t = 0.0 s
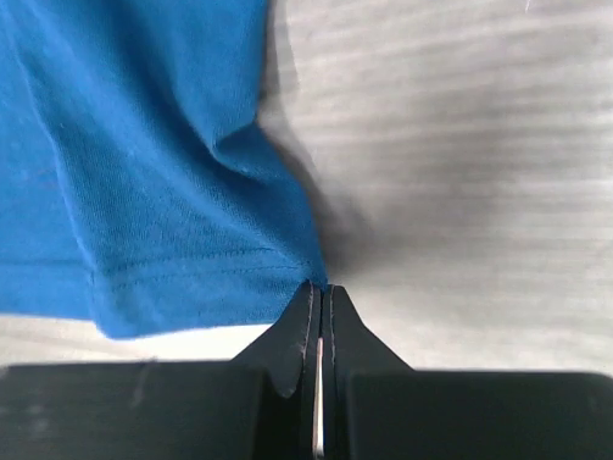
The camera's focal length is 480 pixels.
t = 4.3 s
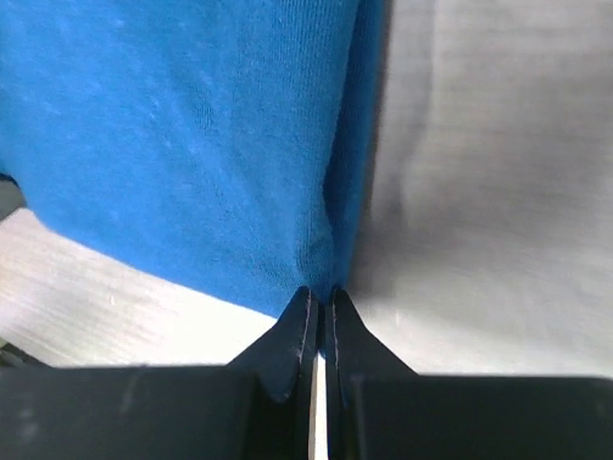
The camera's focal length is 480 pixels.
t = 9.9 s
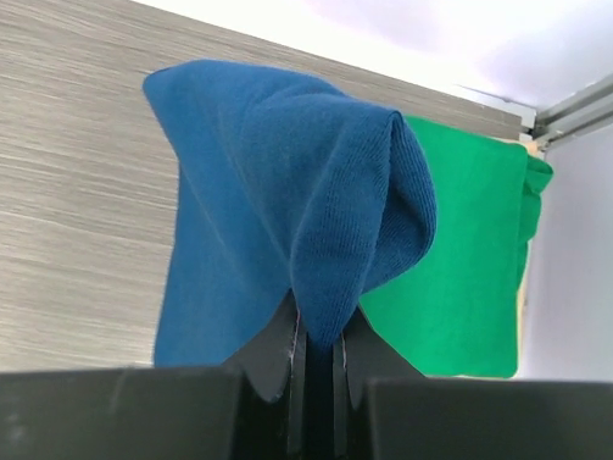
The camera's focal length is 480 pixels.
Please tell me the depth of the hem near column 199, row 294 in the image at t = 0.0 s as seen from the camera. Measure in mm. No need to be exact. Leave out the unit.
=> 164
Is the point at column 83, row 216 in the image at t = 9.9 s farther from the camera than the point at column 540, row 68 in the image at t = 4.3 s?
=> Yes
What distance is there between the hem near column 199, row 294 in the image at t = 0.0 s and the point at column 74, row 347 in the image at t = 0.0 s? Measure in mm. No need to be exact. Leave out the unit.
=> 132
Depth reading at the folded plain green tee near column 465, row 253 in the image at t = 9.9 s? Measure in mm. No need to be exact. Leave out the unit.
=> 402
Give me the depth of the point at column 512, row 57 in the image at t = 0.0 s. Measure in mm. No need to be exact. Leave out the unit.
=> 109
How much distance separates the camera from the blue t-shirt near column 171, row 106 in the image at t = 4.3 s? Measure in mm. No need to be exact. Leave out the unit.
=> 153
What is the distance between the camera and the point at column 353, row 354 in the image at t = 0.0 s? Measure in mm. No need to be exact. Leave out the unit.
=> 88
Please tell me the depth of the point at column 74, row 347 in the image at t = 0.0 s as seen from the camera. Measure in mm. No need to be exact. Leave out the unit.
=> 256
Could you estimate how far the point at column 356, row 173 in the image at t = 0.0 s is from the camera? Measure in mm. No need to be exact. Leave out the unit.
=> 140
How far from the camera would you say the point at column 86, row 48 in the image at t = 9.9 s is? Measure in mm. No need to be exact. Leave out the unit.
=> 411
